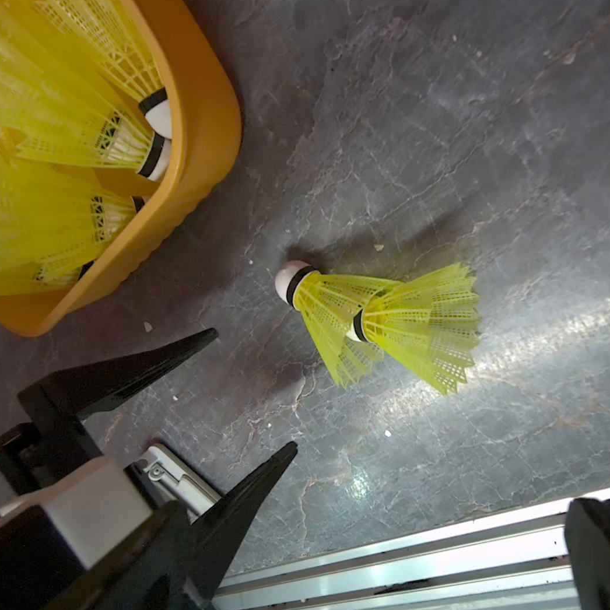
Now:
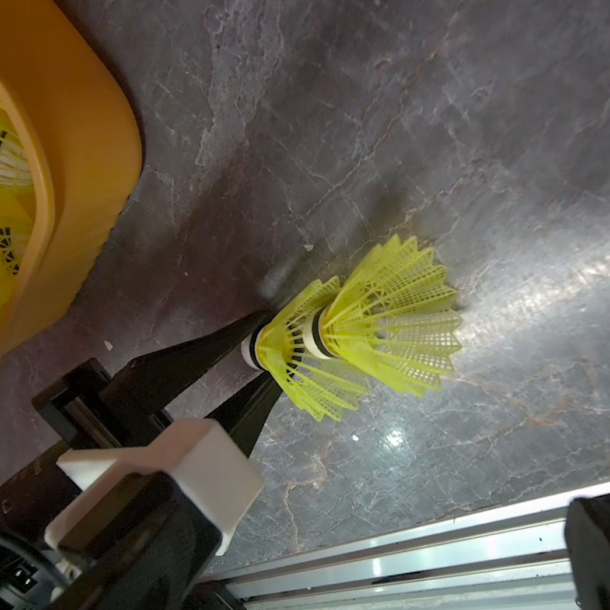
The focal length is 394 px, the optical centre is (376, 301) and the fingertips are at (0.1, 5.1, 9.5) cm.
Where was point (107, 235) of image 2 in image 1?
[183, 219]
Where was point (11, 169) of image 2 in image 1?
[125, 144]
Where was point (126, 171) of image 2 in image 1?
[226, 161]
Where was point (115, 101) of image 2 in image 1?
[232, 100]
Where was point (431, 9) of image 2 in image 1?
[523, 65]
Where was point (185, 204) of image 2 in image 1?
[267, 198]
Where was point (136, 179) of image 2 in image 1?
[228, 171]
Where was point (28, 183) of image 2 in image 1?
[135, 158]
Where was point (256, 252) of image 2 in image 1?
[326, 247]
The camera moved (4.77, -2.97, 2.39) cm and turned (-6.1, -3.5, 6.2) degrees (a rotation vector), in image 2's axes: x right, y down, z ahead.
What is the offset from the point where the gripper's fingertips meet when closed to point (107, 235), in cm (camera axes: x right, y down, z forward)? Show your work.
In image 1: (183, 219)
Lens distortion: small
Without the rotation = (183, 219) rotated by (6.1, 3.5, -6.2) degrees = (198, 197)
Parallax in x = 198 - 107 = 91 px
Pixels from centre = 198 - 376 = -178 px
Depth = (focal length * move right - pixels from centre * move ahead) / parallax = (394 * 4.77 - (-178) * 2.39) / 91 = (1879.38 - (-425.42)) / 91 = 2304.8 / 91 = 25.3 cm
Right of the camera: about -17.3 cm
Down from the camera: about -4.0 cm
From the fingertips = (right, down, depth) - fingertips = (-17.3, -4.0, 25.3) - (0.1, 5.1, 9.5) = (-17.4, -9.1, 15.8) cm
Between the fingers? no
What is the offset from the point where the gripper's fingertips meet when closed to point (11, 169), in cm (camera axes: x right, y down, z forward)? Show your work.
In image 1: (125, 144)
Lens distortion: small
Without the rotation = (125, 144) rotated by (6.1, 3.5, -6.2) degrees = (130, 128)
Parallax in x = 130 - 11 = 119 px
Pixels from centre = 130 - 376 = -246 px
Depth = (focal length * move right - pixels from centre * move ahead) / parallax = (394 * 4.77 - (-246) * 2.39) / 119 = (1879.38 - (-587.94)) / 119 = 2467.32 / 119 = 20.7 cm
Right of the camera: about -19.3 cm
Down from the camera: about -6.5 cm
From the fingertips = (right, down, depth) - fingertips = (-19.3, -6.5, 20.7) - (0.1, 5.1, 9.5) = (-19.4, -11.6, 11.2) cm
Between the fingers? no
